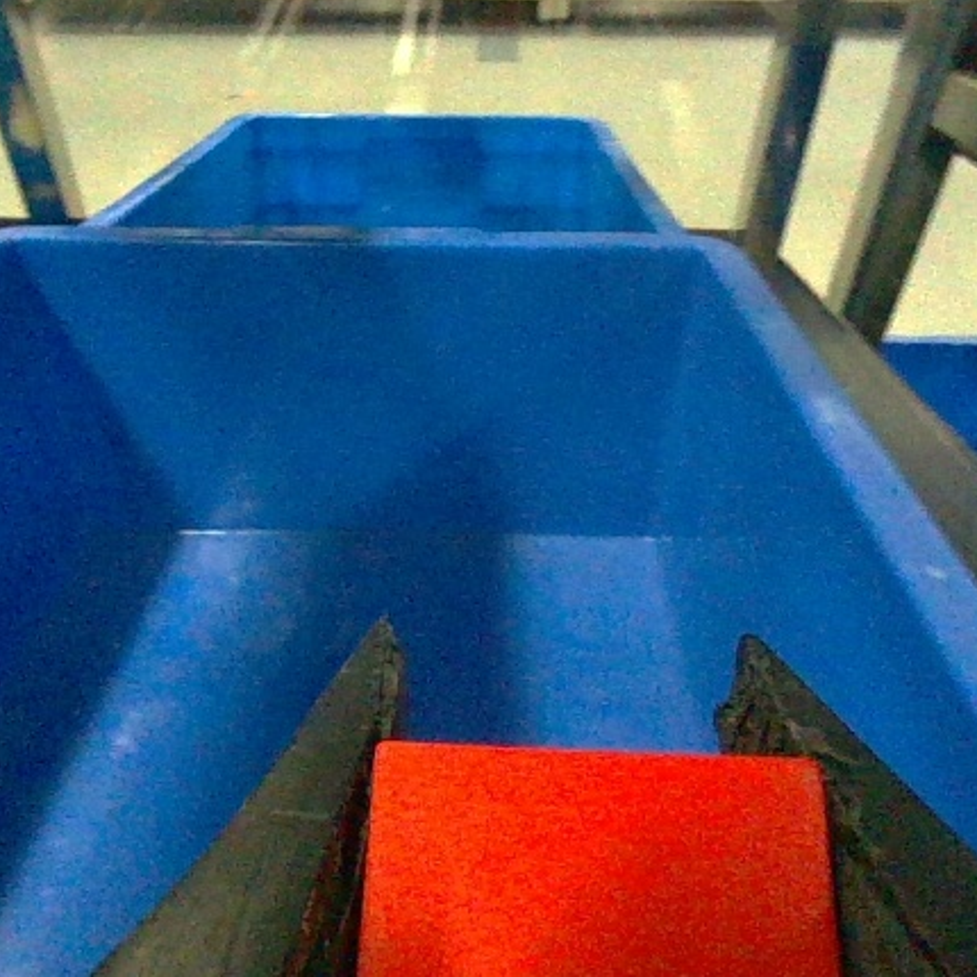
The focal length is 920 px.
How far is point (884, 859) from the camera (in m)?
0.07
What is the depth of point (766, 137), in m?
0.80
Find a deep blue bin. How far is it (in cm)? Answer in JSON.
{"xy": [264, 171], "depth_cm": 81.9}
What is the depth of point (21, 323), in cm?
42.4
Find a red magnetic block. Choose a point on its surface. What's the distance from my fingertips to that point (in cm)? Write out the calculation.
Where the fingertips would meet: pixel (568, 660), depth ≈ 10.1 cm
Red magnetic block: pixel (516, 862), depth ≈ 6.6 cm
Forward = object depth − fingertip depth = 6.6 − 10.1 = -3.5 cm
Right of the fingertips ≈ -0.7 cm
Down from the fingertips ≈ 0.7 cm
Distance = √(forward² + right² + down²) = √((-3.5)² + (-0.7)² + 0.7²) = 3.6 cm
